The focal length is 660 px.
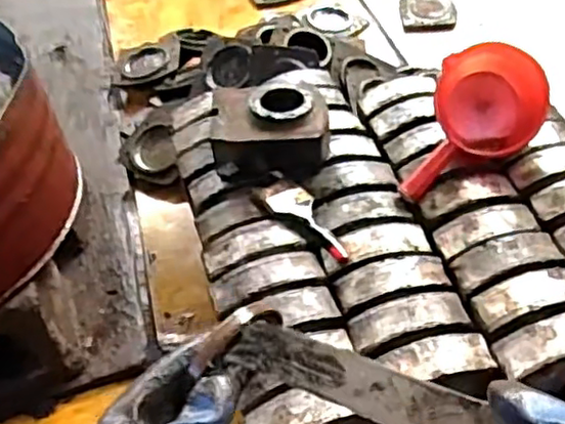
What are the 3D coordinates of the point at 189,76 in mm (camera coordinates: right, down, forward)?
(-180, -271, 1403)

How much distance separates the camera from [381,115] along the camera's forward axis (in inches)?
43.88

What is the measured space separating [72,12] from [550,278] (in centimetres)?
136.8

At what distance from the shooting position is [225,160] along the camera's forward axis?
1.014m

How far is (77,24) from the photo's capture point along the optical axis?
1.701 meters

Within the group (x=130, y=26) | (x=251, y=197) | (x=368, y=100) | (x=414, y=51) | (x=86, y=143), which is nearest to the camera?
(x=251, y=197)

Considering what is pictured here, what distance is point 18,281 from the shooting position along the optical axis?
893mm

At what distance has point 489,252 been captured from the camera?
0.862 meters

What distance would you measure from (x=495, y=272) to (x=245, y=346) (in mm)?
485

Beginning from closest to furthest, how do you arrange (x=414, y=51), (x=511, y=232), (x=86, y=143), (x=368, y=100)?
(x=511, y=232)
(x=368, y=100)
(x=86, y=143)
(x=414, y=51)

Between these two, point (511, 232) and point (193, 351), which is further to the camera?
point (511, 232)

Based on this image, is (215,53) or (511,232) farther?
(215,53)

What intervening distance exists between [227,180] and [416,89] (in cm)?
35.8

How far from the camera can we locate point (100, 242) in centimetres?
117.9

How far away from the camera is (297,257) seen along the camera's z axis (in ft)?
3.028

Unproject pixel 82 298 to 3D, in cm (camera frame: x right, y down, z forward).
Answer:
(-30.7, 13.7, 108.8)

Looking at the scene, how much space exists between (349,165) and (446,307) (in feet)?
0.994

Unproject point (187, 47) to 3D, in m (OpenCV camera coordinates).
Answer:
(-0.194, -0.345, 1.479)

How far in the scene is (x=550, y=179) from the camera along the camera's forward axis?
0.945 metres

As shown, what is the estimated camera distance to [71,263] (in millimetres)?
1150

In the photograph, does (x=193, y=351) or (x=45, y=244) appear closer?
(x=193, y=351)

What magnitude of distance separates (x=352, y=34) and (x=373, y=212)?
725mm

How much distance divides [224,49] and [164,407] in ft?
3.390
